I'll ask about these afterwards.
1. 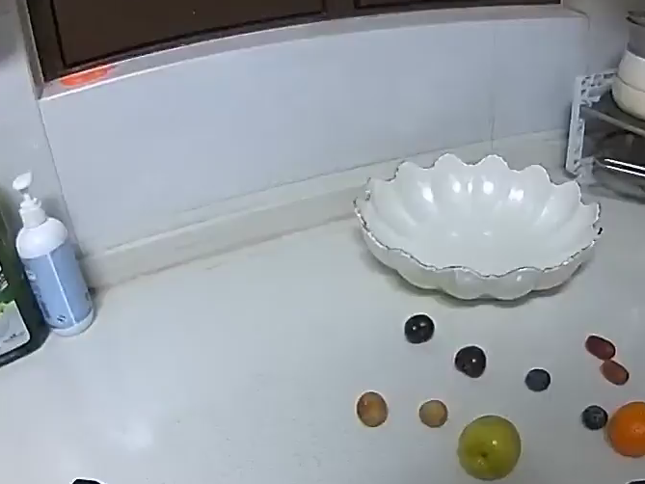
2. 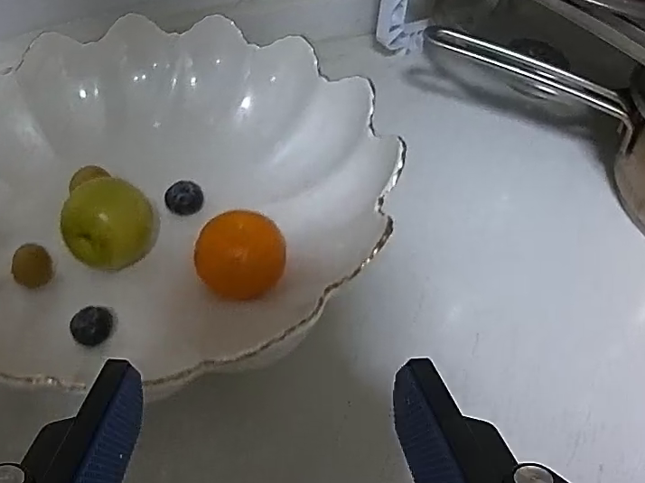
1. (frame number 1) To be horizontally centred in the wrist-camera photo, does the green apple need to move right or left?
Left.
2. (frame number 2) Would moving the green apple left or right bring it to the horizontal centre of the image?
Right.
